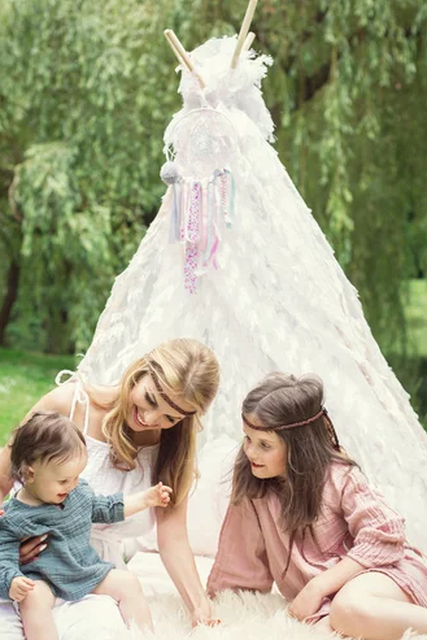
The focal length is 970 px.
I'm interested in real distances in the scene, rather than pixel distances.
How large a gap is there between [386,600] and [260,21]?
13.8 feet

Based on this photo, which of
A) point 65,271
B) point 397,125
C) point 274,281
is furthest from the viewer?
point 65,271

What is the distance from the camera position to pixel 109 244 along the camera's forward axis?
6.91m

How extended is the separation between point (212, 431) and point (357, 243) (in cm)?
314

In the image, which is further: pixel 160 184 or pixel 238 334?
pixel 160 184

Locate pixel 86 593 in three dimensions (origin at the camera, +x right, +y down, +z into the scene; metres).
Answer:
(-0.31, 0.67, 2.36)

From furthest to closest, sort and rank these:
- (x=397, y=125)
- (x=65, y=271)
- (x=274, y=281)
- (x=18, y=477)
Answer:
(x=65, y=271) → (x=397, y=125) → (x=274, y=281) → (x=18, y=477)

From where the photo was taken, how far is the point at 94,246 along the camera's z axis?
6535 mm

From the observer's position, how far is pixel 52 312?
9387 mm

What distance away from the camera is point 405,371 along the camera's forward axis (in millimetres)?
6942

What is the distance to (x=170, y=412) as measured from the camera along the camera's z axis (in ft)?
8.05

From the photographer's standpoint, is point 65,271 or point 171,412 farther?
point 65,271

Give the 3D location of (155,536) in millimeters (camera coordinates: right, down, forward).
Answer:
(-201, 744, 3310)

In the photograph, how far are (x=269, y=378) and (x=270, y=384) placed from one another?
1.4 inches

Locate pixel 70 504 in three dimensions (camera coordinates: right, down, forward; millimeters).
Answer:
(-352, 454, 2376)

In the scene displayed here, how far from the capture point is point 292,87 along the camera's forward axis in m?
5.75

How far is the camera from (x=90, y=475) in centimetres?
265

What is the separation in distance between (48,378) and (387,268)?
2711 millimetres

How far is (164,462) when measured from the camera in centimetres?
265

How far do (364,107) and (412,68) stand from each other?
1.72 ft

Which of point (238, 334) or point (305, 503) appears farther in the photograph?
point (238, 334)

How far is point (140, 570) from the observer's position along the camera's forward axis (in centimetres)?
304

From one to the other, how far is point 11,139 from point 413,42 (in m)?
3.31
